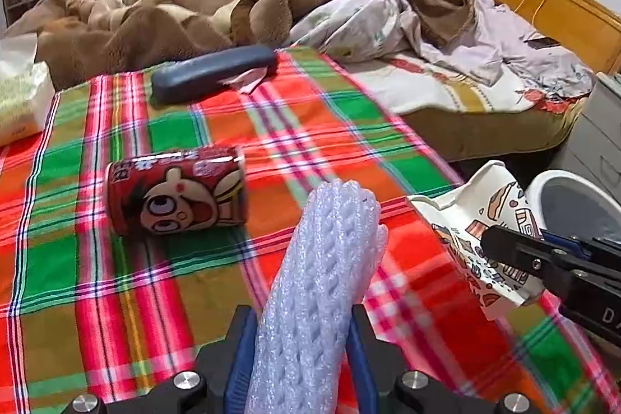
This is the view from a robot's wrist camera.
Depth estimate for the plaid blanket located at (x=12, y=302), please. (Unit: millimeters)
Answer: 156 millimeters
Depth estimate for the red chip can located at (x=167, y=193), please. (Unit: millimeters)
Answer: 180 millimeters
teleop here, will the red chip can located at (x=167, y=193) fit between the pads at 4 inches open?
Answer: yes
